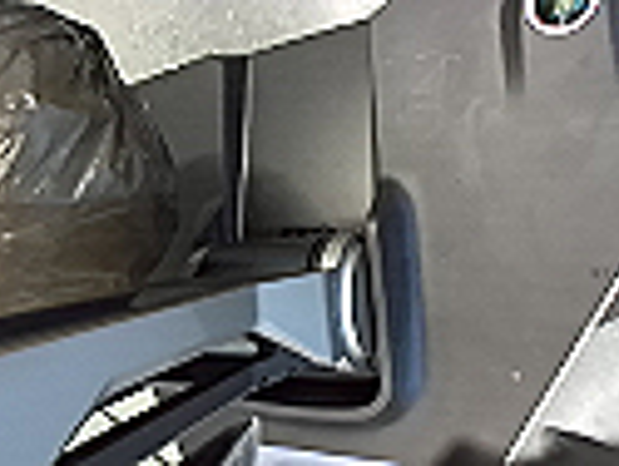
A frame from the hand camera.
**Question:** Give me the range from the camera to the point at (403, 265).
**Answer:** around 40.1 cm

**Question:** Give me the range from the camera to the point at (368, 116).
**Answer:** around 47.7 cm

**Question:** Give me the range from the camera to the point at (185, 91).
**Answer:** around 56.9 cm

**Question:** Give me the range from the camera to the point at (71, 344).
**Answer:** around 18.7 cm

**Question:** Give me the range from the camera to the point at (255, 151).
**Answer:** around 55.5 cm

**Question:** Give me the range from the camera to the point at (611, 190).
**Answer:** around 34.4 cm

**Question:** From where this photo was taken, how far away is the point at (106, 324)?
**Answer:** around 20.2 cm

